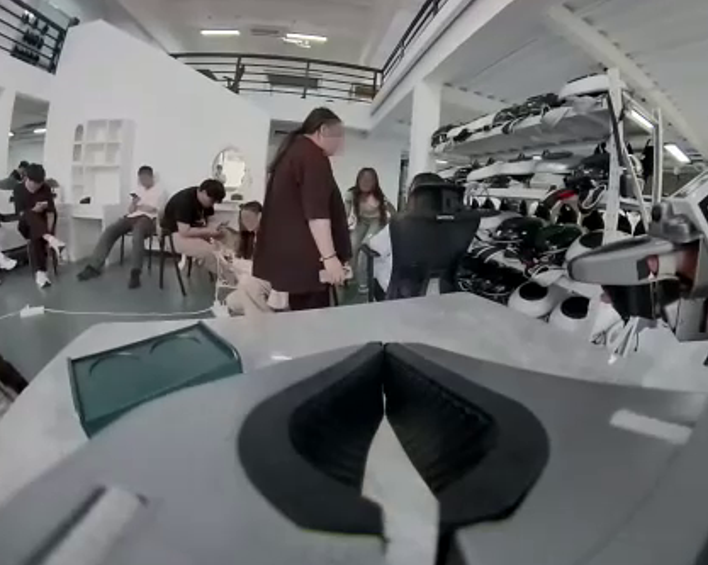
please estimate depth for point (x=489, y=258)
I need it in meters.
Approximately 1.61 meters.
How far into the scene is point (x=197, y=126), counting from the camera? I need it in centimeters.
Approximately 290 centimeters.
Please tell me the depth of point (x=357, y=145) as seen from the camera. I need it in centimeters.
Approximately 553 centimeters.
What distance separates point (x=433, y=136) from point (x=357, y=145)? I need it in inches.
Approximately 146 inches.
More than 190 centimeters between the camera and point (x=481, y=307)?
No.
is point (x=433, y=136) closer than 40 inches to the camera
No.
